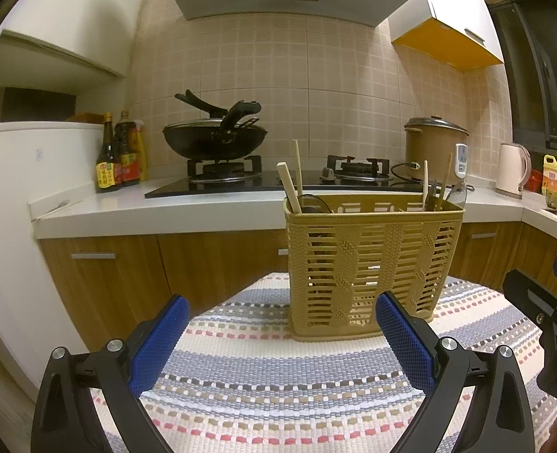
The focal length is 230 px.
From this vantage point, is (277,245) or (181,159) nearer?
(277,245)

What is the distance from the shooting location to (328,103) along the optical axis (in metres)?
0.880

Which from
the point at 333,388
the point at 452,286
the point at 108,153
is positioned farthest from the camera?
the point at 108,153

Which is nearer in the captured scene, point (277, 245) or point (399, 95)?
point (277, 245)

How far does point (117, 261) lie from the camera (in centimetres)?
40.1

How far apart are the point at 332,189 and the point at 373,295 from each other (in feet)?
0.997

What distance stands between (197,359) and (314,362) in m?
0.123

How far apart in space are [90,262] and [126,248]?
0.123m

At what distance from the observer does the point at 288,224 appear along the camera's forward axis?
0.196m

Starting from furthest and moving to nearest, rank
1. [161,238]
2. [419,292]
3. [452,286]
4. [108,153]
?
[108,153], [161,238], [452,286], [419,292]

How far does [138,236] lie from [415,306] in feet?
1.518

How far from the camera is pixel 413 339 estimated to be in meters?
0.068

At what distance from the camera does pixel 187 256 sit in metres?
0.417

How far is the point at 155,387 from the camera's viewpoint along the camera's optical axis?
16.6 centimetres

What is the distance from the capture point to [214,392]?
0.560ft

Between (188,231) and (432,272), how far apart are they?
1.211 feet

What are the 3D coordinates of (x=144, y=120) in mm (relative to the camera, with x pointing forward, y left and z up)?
(824, 587, 465)

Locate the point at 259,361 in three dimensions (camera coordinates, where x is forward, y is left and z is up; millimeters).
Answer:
(210, 20, -138)

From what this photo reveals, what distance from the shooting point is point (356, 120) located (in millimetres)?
910

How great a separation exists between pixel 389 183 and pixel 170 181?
0.702 meters

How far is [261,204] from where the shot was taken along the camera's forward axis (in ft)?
1.242

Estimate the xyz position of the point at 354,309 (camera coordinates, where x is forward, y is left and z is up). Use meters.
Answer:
(0.218, -0.077, -0.084)

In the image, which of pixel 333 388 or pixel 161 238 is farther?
pixel 161 238
